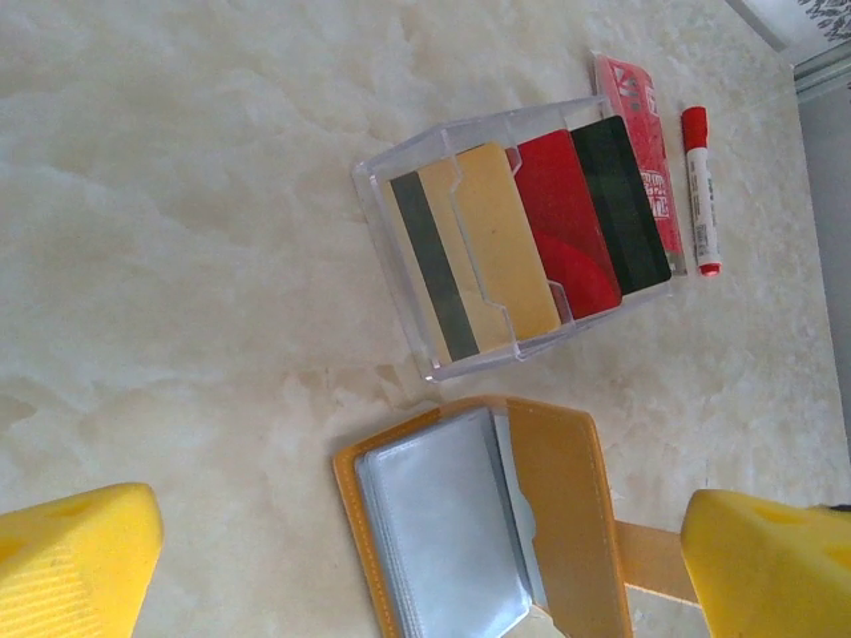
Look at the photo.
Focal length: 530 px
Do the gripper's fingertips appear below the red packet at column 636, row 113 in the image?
yes
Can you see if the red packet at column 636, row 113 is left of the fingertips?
no
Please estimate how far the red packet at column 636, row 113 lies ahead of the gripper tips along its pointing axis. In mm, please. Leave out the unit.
342
